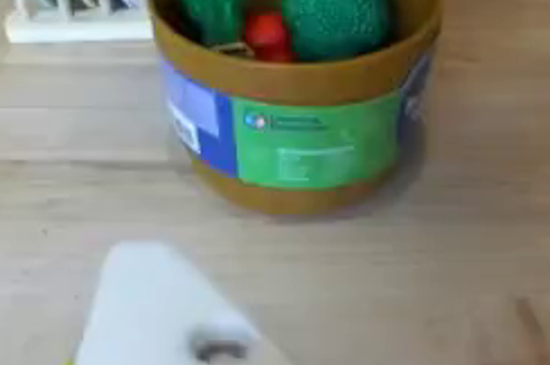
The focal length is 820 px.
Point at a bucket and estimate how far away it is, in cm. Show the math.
Pixel: (294, 129)
Edges: (165, 68), (429, 68)
Span in pixels = 429 − 165 = 264 px
True span ≈ 11.8 cm
Distance = focal length × true span / span in pixels = 820 × 11.8 / 264 = 36.7 cm
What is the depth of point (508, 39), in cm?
54.0
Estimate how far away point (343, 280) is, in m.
0.376
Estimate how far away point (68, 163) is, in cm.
43.7
